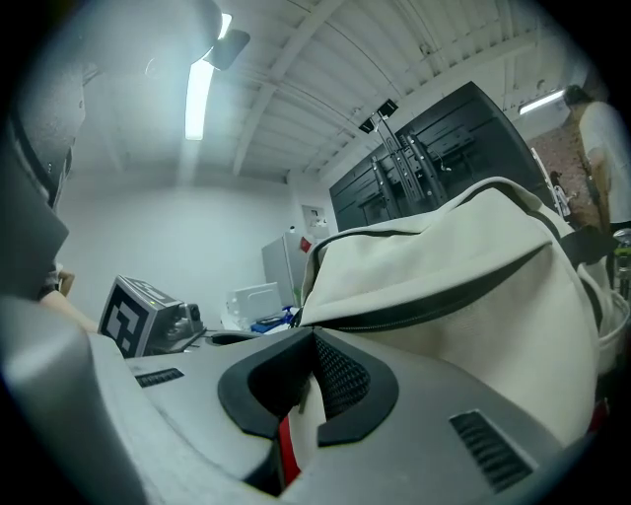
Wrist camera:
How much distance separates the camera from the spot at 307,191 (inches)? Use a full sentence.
From the lens, the spot at 307,191 is about 103.8 in away.
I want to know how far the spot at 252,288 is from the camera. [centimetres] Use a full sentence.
The estimated depth of the spot at 252,288 from the camera is 94.2 cm.
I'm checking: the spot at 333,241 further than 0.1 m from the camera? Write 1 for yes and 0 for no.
1
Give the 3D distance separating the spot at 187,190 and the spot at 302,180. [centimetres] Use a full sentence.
As the crow flies, the spot at 187,190 to the spot at 302,180 is 190.3 cm.
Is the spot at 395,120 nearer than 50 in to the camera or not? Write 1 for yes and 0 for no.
0
